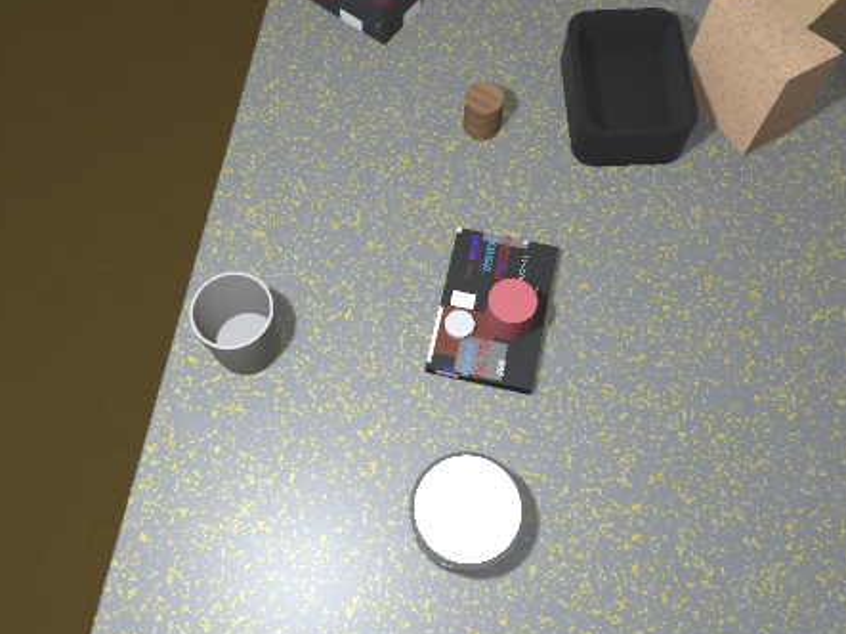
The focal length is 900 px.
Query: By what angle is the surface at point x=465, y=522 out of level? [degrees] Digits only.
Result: 0
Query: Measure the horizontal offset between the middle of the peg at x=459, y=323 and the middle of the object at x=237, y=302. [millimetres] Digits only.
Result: 174
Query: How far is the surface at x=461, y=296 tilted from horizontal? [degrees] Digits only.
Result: 0
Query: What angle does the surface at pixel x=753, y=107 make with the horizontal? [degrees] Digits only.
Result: 90
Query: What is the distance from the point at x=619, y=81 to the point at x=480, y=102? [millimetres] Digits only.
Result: 148
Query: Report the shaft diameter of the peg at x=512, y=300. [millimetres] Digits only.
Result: 38
